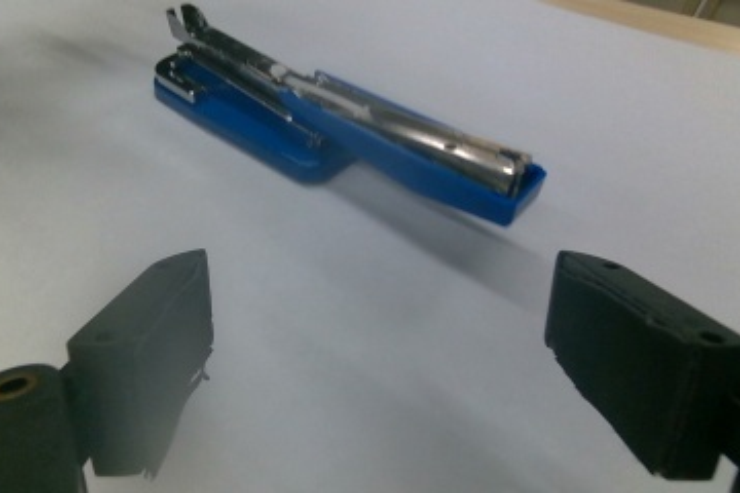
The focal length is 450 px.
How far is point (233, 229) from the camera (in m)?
0.18
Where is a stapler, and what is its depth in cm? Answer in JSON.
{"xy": [313, 124], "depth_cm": 19.2}
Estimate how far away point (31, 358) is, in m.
0.15
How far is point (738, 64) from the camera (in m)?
0.26
